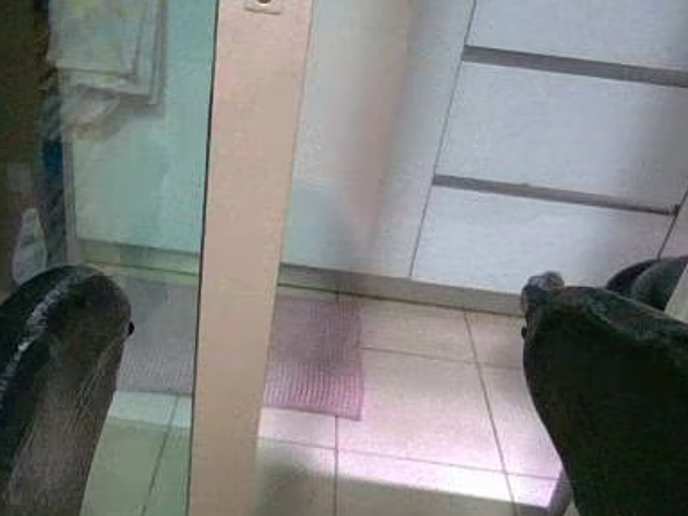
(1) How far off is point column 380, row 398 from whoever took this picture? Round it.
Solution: ~1.17 metres
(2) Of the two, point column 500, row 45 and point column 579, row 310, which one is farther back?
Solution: point column 500, row 45
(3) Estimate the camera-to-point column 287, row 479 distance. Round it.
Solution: ~1.02 metres
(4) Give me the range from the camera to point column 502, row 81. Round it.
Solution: ~1.09 metres
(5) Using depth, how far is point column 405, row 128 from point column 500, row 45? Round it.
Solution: ~0.18 metres
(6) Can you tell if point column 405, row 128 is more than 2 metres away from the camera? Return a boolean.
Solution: false
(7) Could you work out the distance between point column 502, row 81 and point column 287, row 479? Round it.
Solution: ~0.65 metres
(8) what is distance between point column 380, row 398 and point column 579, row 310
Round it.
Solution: ~1.10 metres
